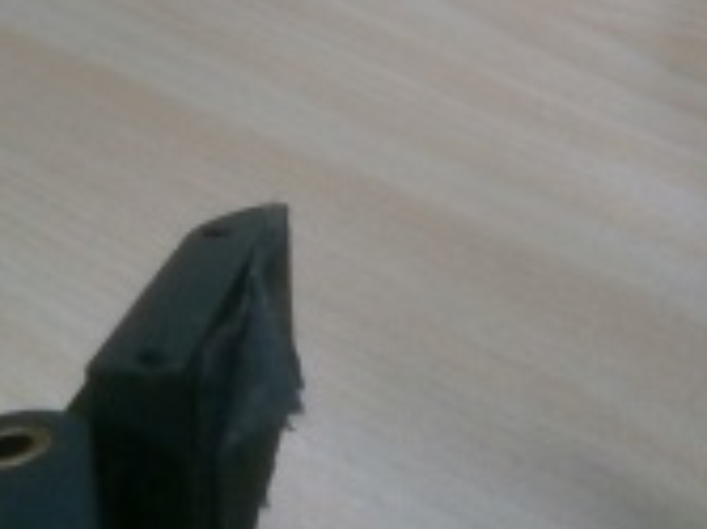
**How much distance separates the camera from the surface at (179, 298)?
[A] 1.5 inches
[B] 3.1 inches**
[B]

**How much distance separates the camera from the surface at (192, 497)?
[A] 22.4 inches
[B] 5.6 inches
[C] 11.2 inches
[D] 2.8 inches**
[D]

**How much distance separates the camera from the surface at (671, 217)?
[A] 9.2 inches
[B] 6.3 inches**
[B]

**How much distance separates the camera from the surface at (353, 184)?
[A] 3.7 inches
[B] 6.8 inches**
[B]

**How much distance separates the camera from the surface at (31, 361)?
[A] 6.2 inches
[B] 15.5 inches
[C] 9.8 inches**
[A]

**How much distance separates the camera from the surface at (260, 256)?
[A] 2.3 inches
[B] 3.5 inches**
[B]

